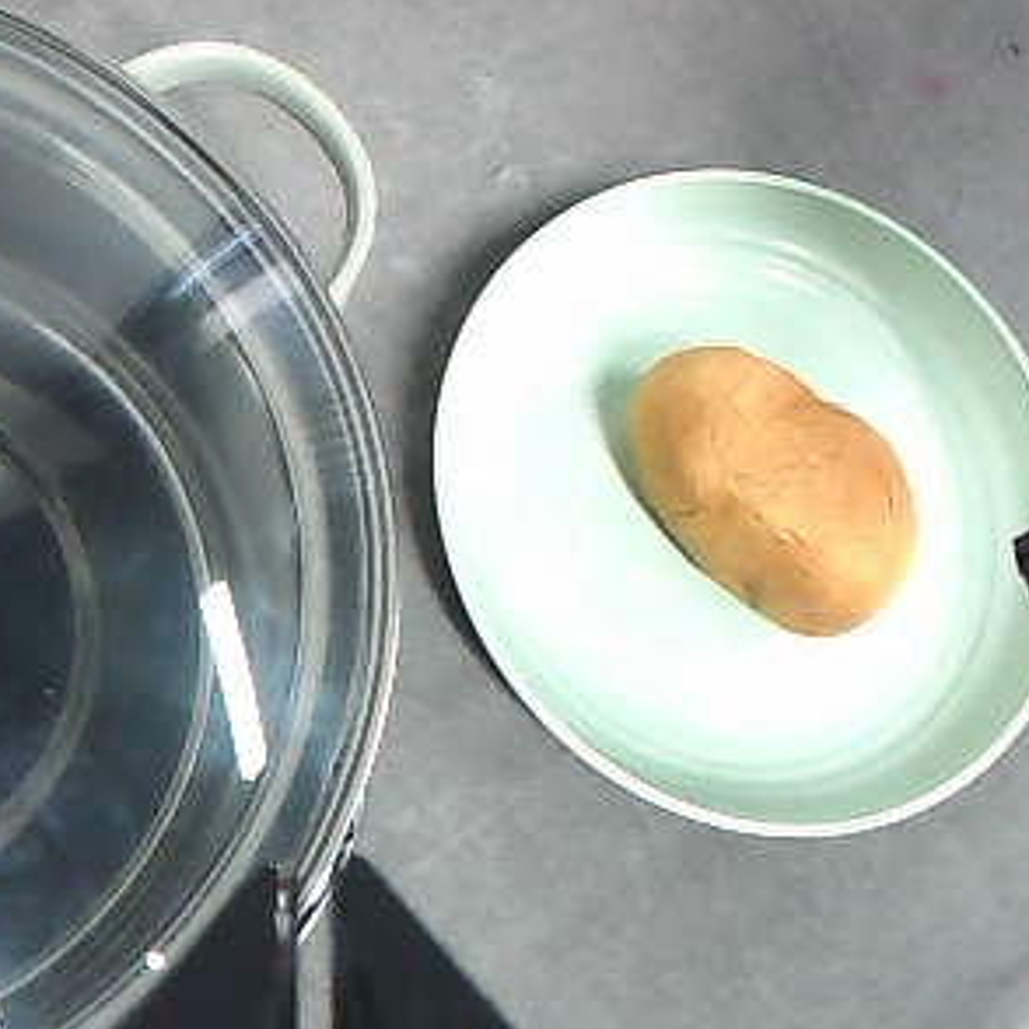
Longest visible extent of the potato at pixel (768, 481)? A rough figure will do. about 4 inches
Before I do anything, I need to know how wide the potato at pixel (768, 481) is. A rough figure will do. about 2 inches
